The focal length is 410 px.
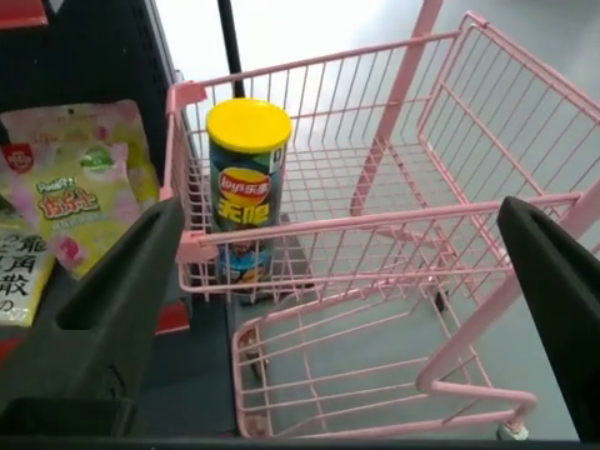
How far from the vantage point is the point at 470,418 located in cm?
82.6

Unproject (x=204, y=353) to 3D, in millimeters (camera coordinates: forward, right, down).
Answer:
(949, -219, 297)

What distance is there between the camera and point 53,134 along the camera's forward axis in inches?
22.10

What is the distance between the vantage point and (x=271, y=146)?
31.5cm

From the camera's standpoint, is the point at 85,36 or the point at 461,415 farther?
the point at 461,415

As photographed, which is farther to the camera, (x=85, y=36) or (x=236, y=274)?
(x=85, y=36)

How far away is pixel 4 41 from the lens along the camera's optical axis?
0.549 metres

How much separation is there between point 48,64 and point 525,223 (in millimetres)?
660

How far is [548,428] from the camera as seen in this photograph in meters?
0.926

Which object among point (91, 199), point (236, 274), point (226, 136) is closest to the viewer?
point (226, 136)

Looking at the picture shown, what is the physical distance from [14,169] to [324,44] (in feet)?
7.235

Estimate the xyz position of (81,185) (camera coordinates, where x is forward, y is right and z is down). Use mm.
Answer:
(511, -270, -49)

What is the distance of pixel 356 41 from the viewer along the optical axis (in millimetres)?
2434

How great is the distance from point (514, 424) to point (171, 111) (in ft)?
2.849

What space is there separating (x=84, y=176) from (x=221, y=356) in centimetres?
57.2

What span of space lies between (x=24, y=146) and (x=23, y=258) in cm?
18.5

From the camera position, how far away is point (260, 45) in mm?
2395

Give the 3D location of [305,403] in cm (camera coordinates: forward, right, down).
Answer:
(89.9, 1.4, 39.3)

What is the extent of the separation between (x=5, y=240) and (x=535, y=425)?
1.129 meters

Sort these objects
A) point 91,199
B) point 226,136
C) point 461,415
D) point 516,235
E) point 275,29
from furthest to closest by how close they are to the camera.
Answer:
point 275,29, point 461,415, point 91,199, point 226,136, point 516,235

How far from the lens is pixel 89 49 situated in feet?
1.879

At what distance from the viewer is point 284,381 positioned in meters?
0.937

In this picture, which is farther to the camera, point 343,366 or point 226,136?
point 343,366
